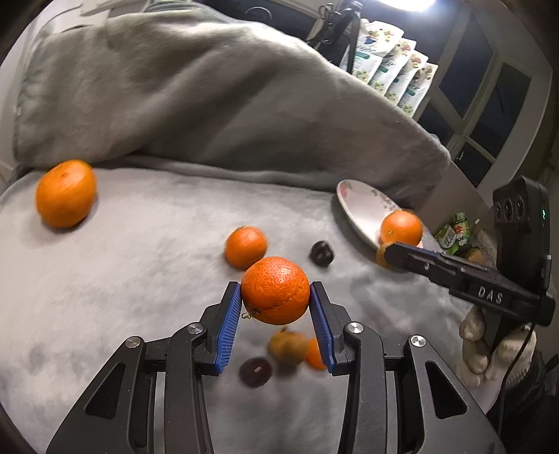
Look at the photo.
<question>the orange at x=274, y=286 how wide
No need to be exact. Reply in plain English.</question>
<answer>roughly 36 mm</answer>
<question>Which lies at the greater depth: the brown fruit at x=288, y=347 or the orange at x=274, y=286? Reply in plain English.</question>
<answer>The brown fruit, it's more distant.</answer>
